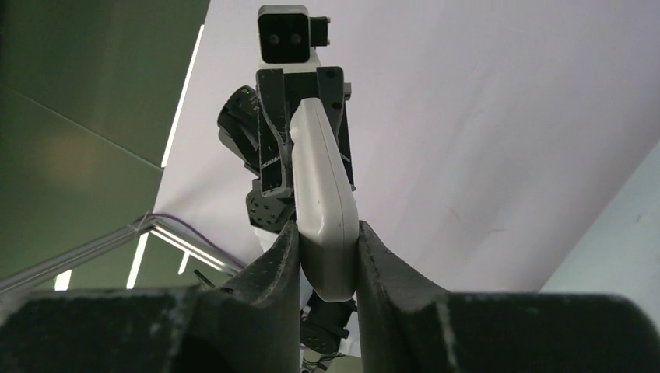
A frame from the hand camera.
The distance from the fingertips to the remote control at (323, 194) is 0.025 meters.
